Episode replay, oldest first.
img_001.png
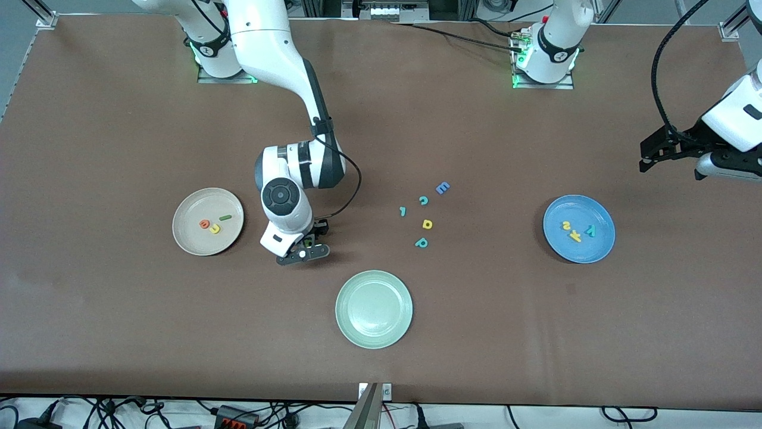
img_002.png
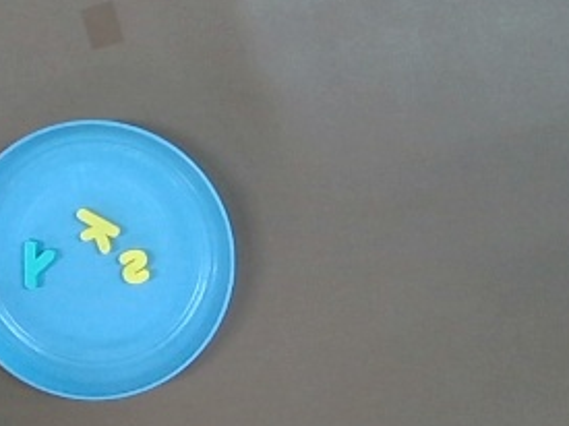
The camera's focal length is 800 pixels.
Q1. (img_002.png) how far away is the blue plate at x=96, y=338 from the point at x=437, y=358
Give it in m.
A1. Best guess: 0.249 metres.

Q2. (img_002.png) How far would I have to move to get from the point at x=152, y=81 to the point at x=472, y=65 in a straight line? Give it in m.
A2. 0.230 metres or so.

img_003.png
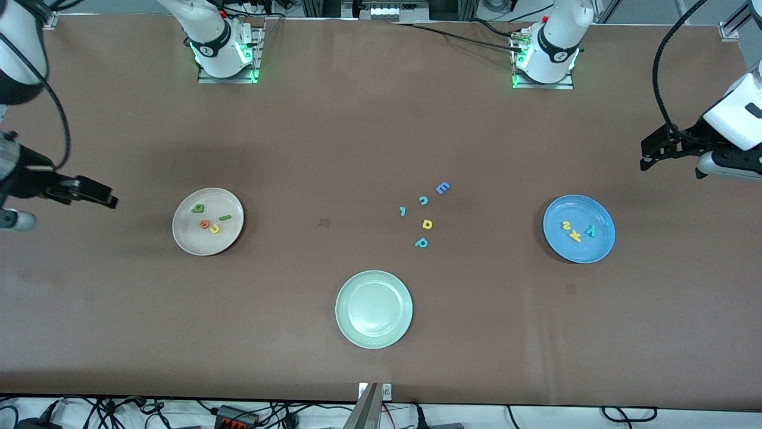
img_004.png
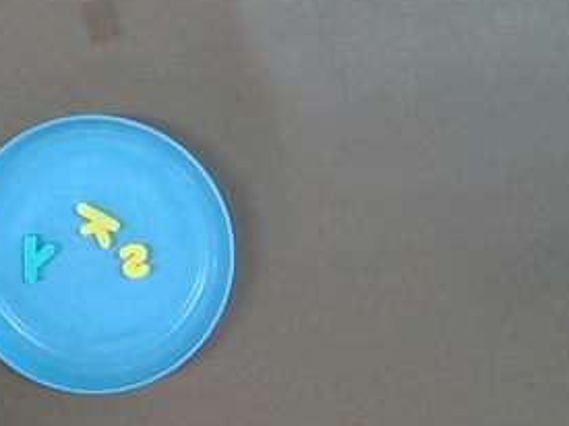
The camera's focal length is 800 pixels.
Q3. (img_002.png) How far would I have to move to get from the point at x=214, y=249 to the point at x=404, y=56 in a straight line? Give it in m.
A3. My estimate is 0.194 metres.

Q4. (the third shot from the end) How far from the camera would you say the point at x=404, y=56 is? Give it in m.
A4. Maybe 0.592 metres.

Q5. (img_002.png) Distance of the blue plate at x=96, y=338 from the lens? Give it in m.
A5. I'd say 0.573 metres.

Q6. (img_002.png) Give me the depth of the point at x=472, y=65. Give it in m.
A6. Maybe 0.600 metres.

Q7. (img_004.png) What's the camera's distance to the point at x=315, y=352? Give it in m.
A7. Depth: 0.608 metres.

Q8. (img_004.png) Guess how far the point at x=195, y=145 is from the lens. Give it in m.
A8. The depth is 0.577 metres.

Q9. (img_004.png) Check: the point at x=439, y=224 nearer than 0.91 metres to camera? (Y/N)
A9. Y

